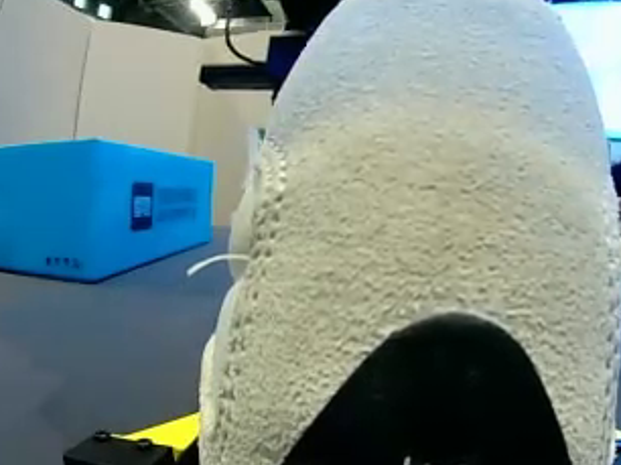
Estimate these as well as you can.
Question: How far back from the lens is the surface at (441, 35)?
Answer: 6.3 centimeters

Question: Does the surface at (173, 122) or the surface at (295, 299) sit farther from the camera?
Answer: The surface at (173, 122)

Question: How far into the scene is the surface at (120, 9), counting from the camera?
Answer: 483.9 centimeters

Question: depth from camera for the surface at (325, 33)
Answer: 7.0 centimeters

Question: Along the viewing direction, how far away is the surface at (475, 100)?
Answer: 6.0 centimeters

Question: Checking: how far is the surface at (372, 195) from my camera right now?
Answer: 6.0 centimeters

